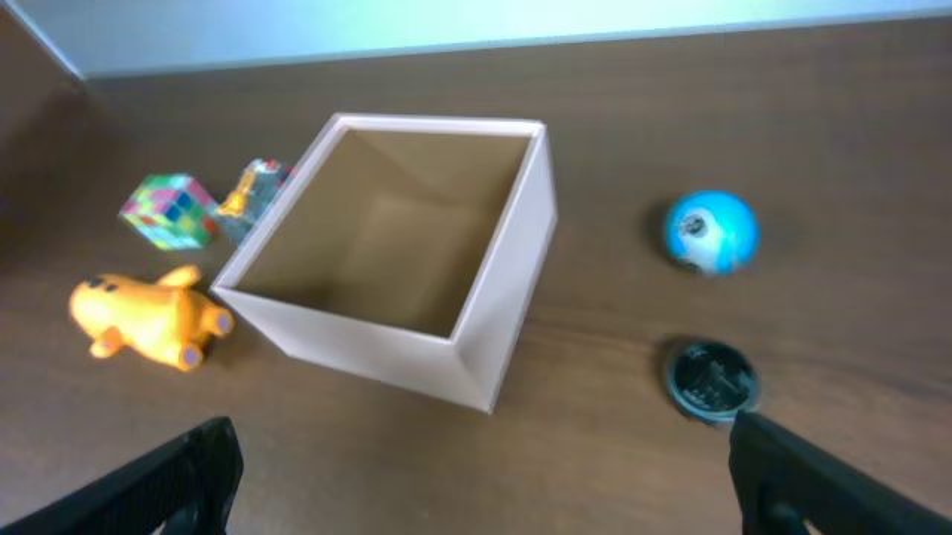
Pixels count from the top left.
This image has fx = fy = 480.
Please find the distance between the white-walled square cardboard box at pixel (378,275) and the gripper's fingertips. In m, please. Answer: 0.353 m
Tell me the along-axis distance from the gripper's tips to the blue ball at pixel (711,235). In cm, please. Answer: 23.6 cm
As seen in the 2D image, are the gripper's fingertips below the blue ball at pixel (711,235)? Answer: yes
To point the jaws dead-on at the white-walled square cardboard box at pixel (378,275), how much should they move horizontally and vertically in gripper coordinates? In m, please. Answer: left: 0.086 m / down: 0.118 m
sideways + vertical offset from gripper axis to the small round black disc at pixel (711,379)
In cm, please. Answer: right: 14.7 cm / down: 11.6 cm
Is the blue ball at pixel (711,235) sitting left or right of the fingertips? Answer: right
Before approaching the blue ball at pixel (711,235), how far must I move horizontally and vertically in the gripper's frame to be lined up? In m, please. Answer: right: 0.162 m / down: 0.046 m
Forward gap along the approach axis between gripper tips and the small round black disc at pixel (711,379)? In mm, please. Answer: 170 mm
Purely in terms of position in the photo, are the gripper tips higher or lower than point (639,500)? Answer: higher
